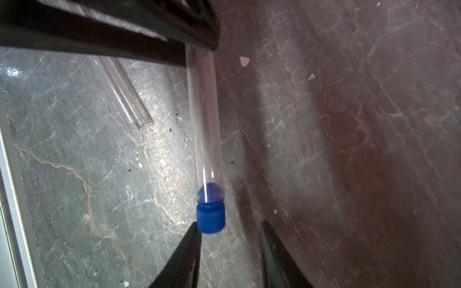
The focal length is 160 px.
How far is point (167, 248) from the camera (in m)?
0.146
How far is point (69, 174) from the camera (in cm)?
15.2
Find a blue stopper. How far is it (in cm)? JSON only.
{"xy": [210, 211], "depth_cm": 8.1}
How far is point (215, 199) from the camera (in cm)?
8.3
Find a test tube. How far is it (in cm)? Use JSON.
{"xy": [209, 186], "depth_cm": 8.4}
